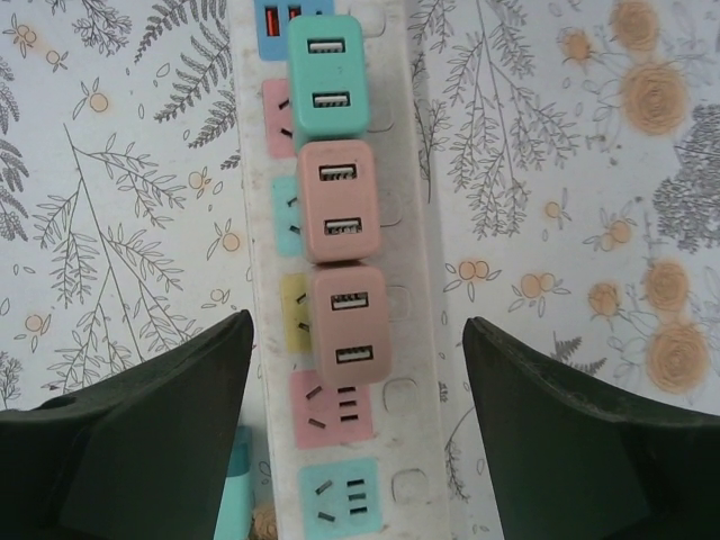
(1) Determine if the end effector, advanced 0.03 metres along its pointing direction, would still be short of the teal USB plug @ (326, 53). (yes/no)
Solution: Yes
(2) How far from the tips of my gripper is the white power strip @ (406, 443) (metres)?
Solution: 0.080
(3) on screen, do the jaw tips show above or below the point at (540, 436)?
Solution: Above
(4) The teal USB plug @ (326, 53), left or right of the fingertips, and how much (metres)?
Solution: left 0.010
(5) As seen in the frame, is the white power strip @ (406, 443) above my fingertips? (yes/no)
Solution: No
